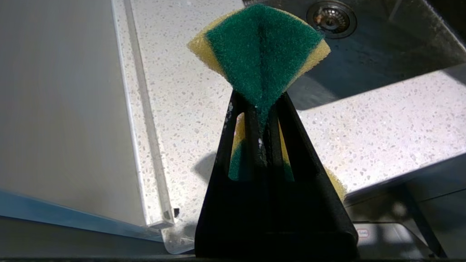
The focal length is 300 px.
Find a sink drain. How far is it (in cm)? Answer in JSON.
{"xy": [332, 19], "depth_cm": 69.7}
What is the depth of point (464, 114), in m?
0.330
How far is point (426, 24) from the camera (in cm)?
68.4
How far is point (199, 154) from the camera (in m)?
0.319
